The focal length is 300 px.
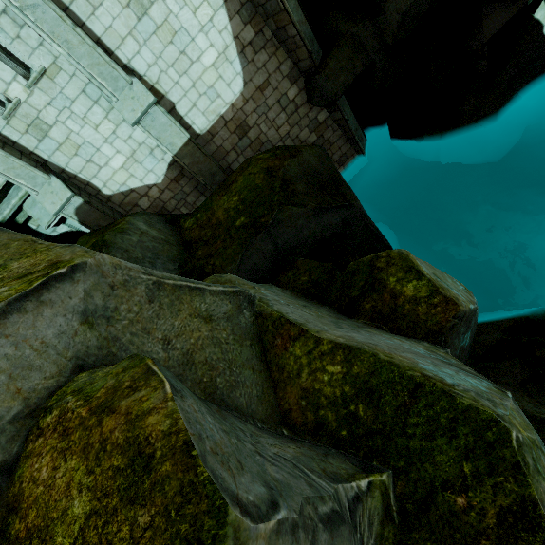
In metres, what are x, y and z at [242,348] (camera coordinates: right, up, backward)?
(-0.33, -0.84, -3.33)

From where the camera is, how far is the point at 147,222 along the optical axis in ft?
27.1

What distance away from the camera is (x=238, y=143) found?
9.61 meters

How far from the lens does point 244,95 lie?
8818 millimetres

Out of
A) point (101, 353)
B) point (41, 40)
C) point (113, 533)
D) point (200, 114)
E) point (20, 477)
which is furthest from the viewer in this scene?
point (200, 114)

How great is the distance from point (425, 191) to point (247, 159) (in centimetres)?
792

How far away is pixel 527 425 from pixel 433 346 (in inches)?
70.0

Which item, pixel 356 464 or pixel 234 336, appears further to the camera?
pixel 234 336

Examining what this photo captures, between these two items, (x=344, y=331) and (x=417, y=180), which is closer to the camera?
(x=344, y=331)

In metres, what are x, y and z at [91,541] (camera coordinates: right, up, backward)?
(-0.86, -1.29, -1.45)

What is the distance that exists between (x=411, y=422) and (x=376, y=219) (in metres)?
11.2

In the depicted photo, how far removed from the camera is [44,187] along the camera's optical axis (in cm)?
768

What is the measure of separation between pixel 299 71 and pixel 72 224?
8080 millimetres

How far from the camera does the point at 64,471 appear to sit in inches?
66.7

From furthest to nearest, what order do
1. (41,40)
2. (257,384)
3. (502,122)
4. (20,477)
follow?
(502,122) → (41,40) → (257,384) → (20,477)

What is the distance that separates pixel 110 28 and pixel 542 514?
32.7 ft

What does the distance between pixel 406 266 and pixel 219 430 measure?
4.11m

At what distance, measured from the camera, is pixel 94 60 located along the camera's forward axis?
21.6 ft

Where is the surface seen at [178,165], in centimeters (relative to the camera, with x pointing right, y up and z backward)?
(-283, 324, -926)

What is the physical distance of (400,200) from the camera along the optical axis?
1267 cm

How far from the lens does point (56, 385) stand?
7.34 ft

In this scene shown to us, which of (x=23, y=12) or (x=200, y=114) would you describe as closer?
(x=23, y=12)

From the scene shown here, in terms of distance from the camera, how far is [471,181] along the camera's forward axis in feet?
38.1
